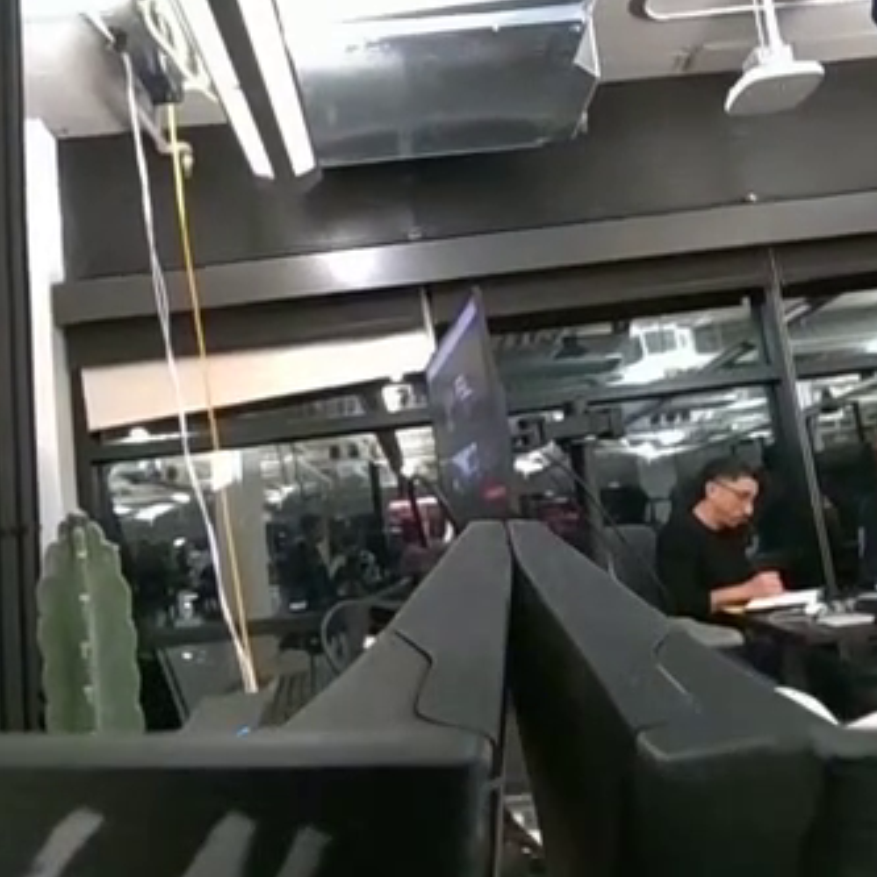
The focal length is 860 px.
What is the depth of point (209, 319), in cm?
401.9
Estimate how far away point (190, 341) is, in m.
3.98
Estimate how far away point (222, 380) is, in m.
4.01
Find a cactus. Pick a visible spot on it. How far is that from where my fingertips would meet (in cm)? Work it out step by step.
Where the fingertips would meet: at (518, 557), depth ≈ 10.9 cm
Cactus: at (85, 620), depth ≈ 62.5 cm
Forward = object depth - fingertip depth = 62.5 - 10.9 = 51.6 cm
Right of the fingertips ≈ -26.8 cm
Down from the fingertips ≈ 13.5 cm
Total distance = √(forward² + right² + down²) = √(51.6² + (-26.8)² + 13.5²) = 59.7 cm
